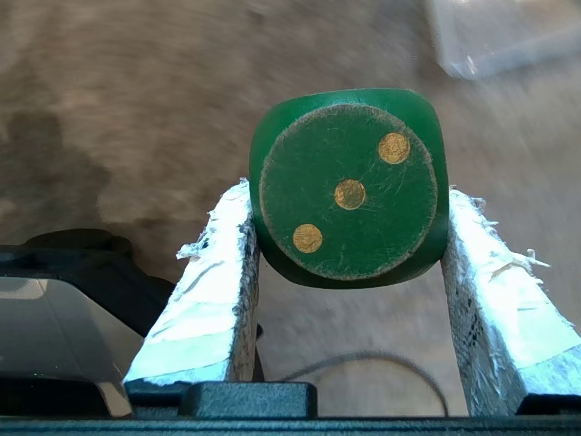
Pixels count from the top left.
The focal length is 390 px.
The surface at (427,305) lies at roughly 0.59m from the camera.
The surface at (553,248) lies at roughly 0.55m from the camera.
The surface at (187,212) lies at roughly 0.59m from the camera.
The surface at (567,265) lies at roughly 0.56m from the camera.
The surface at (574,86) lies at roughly 0.49m from the camera.
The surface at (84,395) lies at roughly 0.38m from the camera.
